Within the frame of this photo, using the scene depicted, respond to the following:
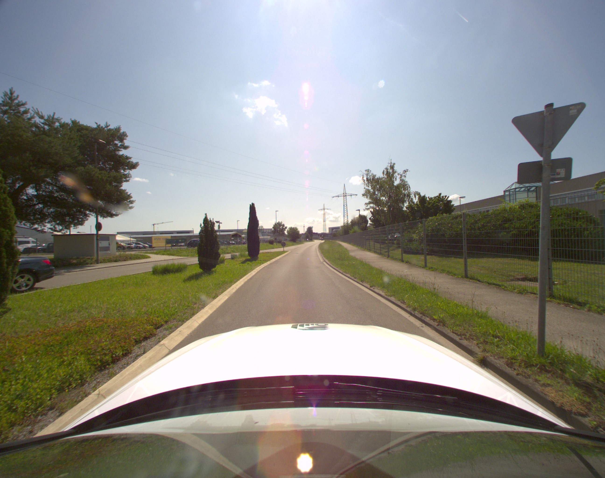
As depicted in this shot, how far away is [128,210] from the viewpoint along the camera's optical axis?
16570mm

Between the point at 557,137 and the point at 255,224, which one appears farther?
the point at 255,224

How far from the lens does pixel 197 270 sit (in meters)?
11.3

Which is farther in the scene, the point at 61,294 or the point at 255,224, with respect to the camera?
the point at 255,224

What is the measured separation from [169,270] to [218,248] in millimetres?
2309

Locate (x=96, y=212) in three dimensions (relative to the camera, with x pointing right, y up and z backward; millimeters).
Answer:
(-15435, 1838, -16637)

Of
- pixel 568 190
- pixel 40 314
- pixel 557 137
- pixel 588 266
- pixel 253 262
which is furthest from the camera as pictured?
pixel 568 190

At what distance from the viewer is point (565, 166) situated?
236 centimetres

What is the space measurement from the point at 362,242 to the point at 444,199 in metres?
21.4

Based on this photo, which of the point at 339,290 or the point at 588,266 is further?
the point at 588,266

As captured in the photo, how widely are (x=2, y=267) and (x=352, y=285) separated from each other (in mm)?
7380

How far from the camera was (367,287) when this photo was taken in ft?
22.3

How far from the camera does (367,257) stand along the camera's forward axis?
16051 mm

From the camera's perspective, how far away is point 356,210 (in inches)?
1210

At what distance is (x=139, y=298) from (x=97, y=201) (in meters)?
14.2

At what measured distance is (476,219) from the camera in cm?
1071

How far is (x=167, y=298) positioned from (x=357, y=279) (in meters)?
5.73

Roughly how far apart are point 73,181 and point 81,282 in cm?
902

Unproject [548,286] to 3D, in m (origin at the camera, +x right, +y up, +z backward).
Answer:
(6.06, -1.22, -5.67)

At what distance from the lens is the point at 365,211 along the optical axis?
26.8 meters

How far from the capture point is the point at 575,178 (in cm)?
3765

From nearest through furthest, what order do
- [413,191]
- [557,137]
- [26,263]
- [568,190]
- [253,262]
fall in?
1. [557,137]
2. [26,263]
3. [253,262]
4. [413,191]
5. [568,190]

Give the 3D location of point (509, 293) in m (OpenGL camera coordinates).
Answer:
(4.69, -1.27, -5.24)
